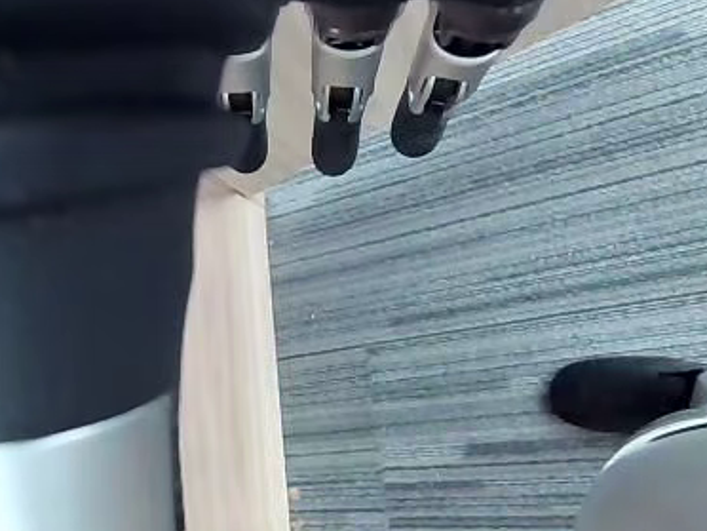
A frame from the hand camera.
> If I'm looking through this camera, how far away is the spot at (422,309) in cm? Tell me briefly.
It's 65.7 cm away.
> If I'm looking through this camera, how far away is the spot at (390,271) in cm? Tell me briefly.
It's 67.9 cm away.
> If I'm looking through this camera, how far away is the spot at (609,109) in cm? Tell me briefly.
It's 63.2 cm away.
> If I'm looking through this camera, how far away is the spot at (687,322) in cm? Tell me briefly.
It's 56.9 cm away.
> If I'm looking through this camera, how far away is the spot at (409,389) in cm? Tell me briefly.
It's 64.4 cm away.
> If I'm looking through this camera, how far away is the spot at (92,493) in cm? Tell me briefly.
It's 5.6 cm away.
